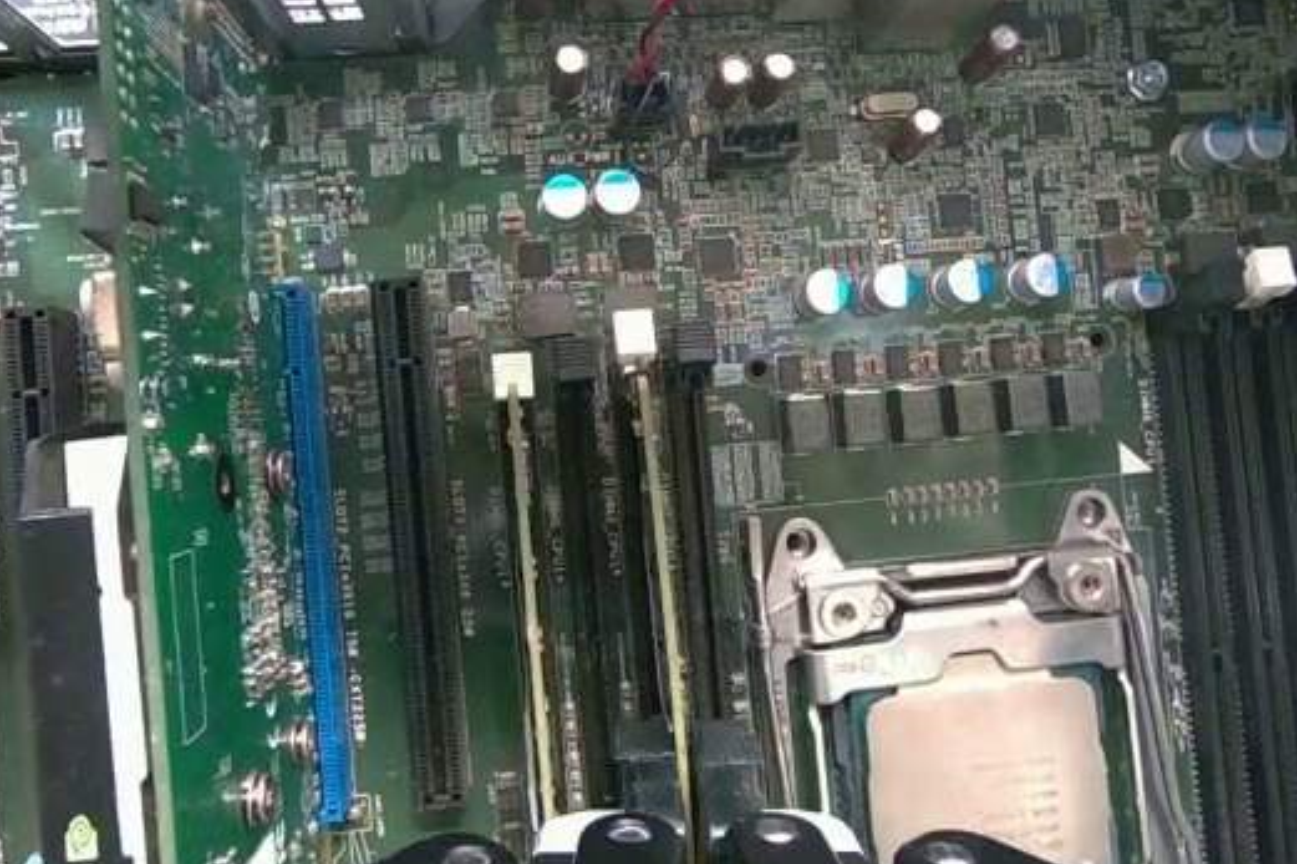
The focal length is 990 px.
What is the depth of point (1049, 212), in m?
0.188
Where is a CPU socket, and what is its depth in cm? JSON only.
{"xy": [987, 750], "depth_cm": 17.6}
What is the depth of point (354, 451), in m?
0.175
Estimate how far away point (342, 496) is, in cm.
17.4
